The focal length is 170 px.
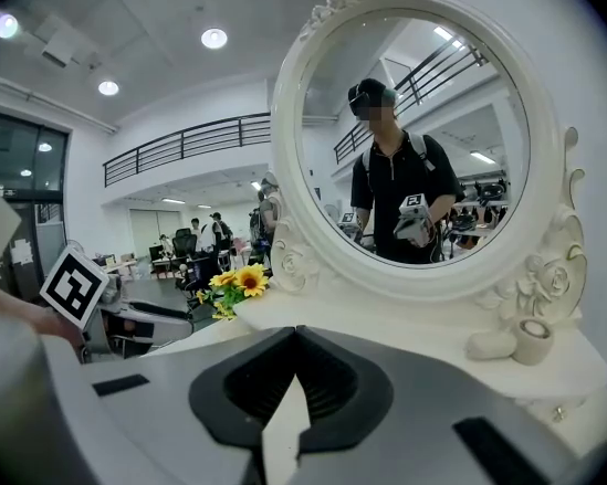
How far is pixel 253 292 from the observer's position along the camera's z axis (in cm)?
41.6

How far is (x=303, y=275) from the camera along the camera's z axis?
383 millimetres

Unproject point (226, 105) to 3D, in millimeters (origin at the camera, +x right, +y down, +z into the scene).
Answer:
(-1862, -3398, 3220)

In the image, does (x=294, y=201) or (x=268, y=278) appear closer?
(x=294, y=201)

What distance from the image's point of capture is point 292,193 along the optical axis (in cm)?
35.3

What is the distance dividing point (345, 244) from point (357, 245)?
0.096 feet

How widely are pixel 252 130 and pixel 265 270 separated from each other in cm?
407.3

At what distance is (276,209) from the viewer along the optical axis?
0.41 meters

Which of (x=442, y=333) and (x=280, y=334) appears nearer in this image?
(x=280, y=334)

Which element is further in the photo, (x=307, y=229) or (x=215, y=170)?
(x=215, y=170)

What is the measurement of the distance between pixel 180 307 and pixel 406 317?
2.74 metres

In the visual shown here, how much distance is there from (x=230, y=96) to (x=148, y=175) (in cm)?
286.9

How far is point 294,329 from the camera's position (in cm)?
9.9

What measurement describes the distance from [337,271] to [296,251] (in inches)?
4.08

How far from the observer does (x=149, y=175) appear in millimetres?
3133

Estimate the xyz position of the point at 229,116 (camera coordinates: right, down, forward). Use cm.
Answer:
(-173.8, -303.7, 325.7)

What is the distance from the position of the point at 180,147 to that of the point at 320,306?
189.61 inches

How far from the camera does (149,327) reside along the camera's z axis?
14.0 cm

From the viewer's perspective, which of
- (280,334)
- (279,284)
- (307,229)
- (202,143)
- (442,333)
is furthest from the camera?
(202,143)

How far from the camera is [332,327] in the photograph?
0.28m

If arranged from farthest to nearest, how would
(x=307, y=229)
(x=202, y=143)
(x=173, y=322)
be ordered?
(x=202, y=143), (x=307, y=229), (x=173, y=322)

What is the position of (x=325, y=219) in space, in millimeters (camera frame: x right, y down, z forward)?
(46, -49, 347)

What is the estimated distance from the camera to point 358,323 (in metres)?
0.28
